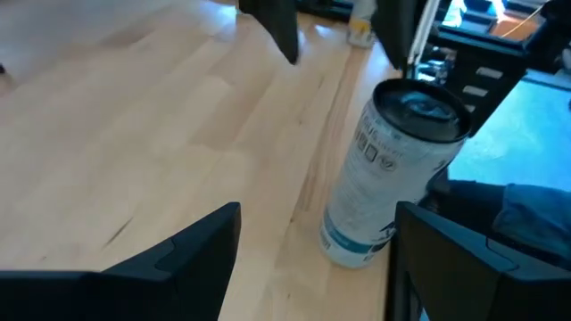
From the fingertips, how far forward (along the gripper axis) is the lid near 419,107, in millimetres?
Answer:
Close to 74 mm.
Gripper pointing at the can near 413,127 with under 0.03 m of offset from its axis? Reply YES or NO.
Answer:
NO
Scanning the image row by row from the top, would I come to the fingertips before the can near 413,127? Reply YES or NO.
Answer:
NO.
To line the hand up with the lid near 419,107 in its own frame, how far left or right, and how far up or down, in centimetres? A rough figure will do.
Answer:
It's 7 cm right and 3 cm up in the gripper's frame.
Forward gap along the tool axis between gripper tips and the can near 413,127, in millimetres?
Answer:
Around 59 mm forward.
